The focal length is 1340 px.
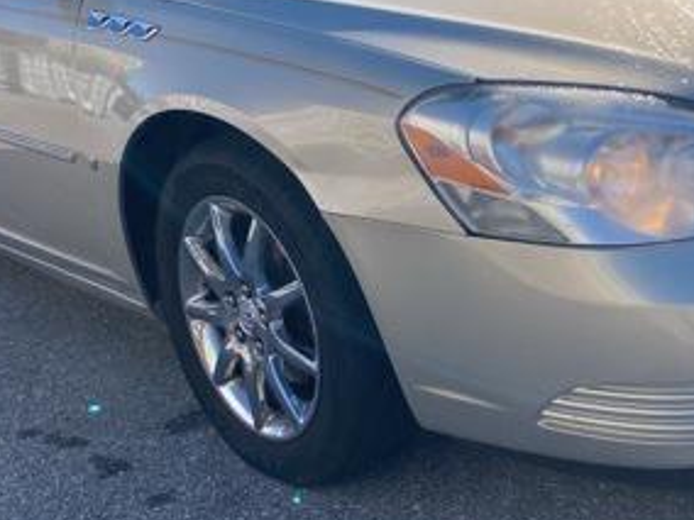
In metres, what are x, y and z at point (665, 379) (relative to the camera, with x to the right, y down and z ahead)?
(0.54, 0.20, 2.24)

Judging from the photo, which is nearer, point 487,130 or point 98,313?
point 487,130

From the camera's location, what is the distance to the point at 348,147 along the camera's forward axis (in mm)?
2544

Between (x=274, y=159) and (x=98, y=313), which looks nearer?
(x=274, y=159)

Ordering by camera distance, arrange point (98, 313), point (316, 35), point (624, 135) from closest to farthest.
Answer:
point (624, 135), point (316, 35), point (98, 313)

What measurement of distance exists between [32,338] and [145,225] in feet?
3.71

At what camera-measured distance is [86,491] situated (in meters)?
3.21

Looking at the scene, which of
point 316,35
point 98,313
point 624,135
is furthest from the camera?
point 98,313

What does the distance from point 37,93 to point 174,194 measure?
0.64 metres

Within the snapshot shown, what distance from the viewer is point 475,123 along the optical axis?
7.69 feet

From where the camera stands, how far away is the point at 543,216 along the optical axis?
2268mm

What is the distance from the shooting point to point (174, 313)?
3.30 meters

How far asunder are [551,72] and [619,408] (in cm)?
60

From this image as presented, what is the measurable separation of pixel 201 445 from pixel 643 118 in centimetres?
158

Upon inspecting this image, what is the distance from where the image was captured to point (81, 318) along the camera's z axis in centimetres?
442

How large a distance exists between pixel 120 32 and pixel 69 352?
1.32 metres

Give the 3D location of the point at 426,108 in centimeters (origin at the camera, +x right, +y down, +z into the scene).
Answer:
(14, -27, 241)

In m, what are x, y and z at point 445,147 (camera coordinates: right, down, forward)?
(0.18, -0.20, 2.37)

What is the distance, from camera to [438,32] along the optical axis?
99.6 inches

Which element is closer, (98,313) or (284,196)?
(284,196)

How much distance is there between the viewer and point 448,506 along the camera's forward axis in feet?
9.53

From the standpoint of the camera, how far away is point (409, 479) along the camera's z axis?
119 inches

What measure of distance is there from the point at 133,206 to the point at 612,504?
1.34 metres
